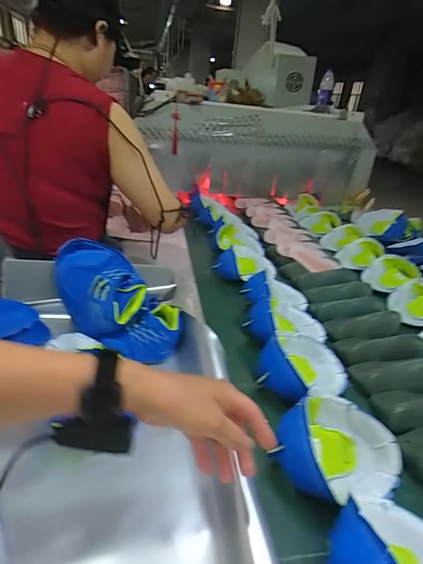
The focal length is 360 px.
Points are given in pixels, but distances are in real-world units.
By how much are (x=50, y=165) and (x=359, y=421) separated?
2.644ft

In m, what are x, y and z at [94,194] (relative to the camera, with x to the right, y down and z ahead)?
(-0.297, -0.222, 0.918)

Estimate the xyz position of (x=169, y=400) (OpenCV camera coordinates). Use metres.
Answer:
(-0.038, 0.107, 0.326)

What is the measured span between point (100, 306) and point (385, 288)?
94.4 centimetres

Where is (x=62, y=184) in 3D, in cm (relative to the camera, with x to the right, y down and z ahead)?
(-34.3, -22.5, 83.3)

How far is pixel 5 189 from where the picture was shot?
805mm

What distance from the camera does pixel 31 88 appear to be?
2.847ft

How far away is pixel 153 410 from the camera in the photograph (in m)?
0.33

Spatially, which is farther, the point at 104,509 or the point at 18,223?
the point at 18,223

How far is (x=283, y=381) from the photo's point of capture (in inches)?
28.05

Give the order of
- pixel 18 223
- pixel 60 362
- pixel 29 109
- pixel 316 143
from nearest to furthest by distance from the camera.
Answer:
pixel 60 362, pixel 29 109, pixel 18 223, pixel 316 143

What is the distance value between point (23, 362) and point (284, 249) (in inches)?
44.49

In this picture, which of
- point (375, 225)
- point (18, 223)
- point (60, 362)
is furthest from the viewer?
point (375, 225)

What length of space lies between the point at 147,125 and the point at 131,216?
2.459 ft

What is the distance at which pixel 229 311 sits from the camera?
1.02 metres

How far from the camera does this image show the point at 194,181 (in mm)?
1996

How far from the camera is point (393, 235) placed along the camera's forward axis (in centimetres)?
160.8

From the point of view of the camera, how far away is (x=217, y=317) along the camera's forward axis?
1020mm

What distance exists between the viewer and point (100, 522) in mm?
455

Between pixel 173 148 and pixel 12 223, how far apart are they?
3.811 ft

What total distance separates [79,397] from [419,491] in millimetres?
591

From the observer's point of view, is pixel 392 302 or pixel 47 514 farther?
pixel 392 302

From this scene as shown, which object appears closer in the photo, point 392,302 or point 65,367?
point 65,367
